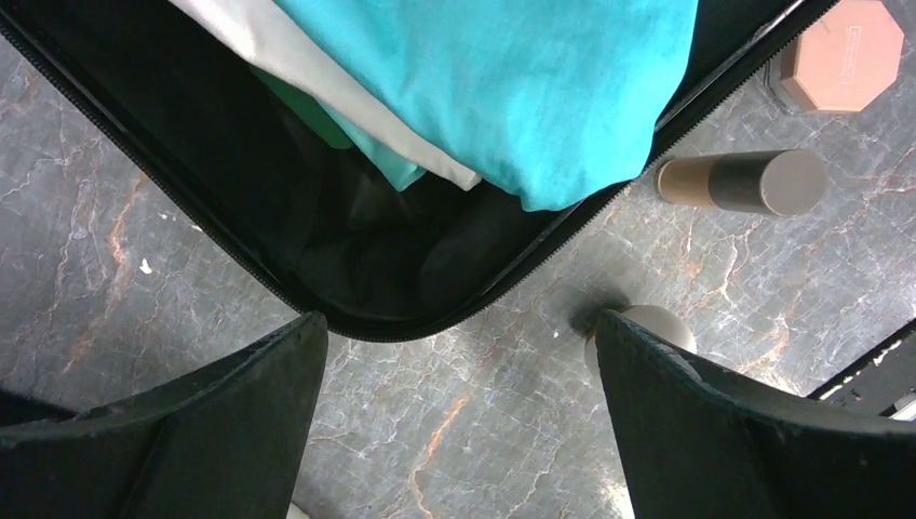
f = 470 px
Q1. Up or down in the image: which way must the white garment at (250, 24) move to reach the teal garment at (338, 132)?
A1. down

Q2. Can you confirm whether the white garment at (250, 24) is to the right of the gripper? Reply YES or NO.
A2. NO.

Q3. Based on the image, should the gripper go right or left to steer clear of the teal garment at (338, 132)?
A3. right

